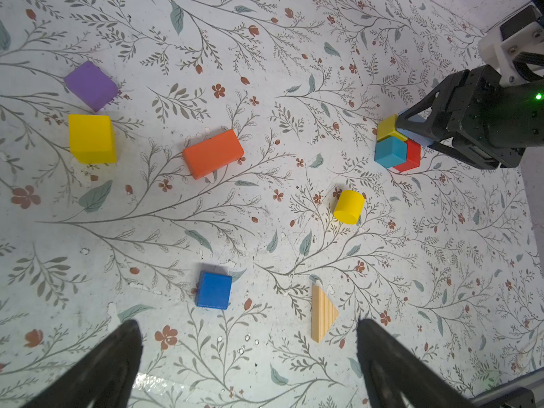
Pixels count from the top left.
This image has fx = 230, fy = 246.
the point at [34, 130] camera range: 0.180 m
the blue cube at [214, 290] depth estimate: 0.215 m
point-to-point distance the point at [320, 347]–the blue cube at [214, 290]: 0.150 m
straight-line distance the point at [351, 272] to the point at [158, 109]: 0.297 m
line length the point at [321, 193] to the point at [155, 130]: 0.210 m
